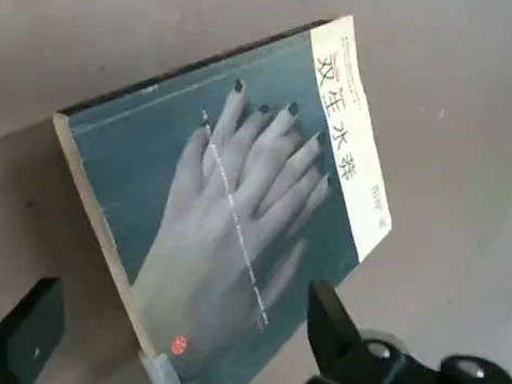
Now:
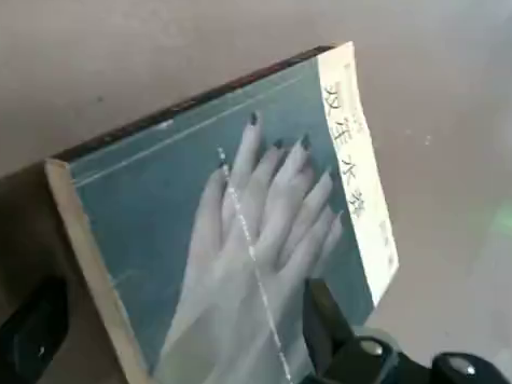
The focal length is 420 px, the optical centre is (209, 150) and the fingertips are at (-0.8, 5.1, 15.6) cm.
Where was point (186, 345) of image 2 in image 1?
[163, 266]
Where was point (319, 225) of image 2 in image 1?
[303, 184]
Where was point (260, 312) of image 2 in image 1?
[236, 252]
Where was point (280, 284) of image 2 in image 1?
[258, 230]
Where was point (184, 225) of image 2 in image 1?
[166, 172]
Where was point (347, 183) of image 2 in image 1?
[338, 148]
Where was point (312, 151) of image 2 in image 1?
[299, 117]
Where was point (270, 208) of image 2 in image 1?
[251, 164]
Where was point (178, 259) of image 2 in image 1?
[159, 198]
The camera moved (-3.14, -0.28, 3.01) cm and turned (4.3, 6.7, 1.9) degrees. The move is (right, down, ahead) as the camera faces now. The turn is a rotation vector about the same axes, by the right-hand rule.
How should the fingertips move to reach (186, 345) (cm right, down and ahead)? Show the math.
Same point in image 1: (163, 266)
Lens distortion: small
With the camera's turn undone = (163, 266) rotated by (-4.3, -6.7, -1.9) degrees = (115, 306)
Parallax in x = 115 - 186 = -71 px
Pixels from centre = 115 - 209 = -94 px
Depth = (focal length * move right - pixels from centre * move ahead) / parallax = (420 * (-3.14) - (-94) * 3.01) / (-71) = (-1318.8 - (-282.94)) / (-71) = -1035.86 / (-71) = 14.6 cm
Right of the camera = (x - centre x) * depth / focal length = (186 - 209) * 14.6 / 420 = -0.8 cm
Down from the camera = (y - centre y) * depth / focal length = (345 - 150) * 14.6 / 420 = 6.8 cm
From the fingertips = (right, down, depth) - fingertips = (-0.8, 6.8, 14.6) - (-0.8, 5.1, 15.6) = (0.0, 1.7, -1.0) cm
Between the fingers? maybe
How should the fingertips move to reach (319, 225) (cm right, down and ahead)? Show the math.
Same point in image 1: (303, 184)
Lens distortion: small
With the camera's turn undone = (303, 184) rotated by (-4.3, -6.7, -1.9) degrees = (255, 213)
Parallax in x = 255 - 319 = -64 px
Pixels from centre = 255 - 209 = 46 px
Depth = (focal length * move right - pixels from centre * move ahead) / parallax = (420 * (-3.14) - 46 * 3.01) / (-64) = (-1318.8 - 138.46) / (-64) = -1457.26 / (-64) = 22.8 cm
Right of the camera = (x - centre x) * depth / focal length = (319 - 209) * 22.8 / 420 = 6.0 cm
Down from the camera = (y - centre y) * depth / focal length = (225 - 150) * 22.8 / 420 = 4.1 cm
From the fingertips = (right, down, depth) - fingertips = (6.0, 4.1, 22.8) - (-0.8, 5.1, 15.6) = (6.8, -1.0, 7.2) cm
Between the fingers? no
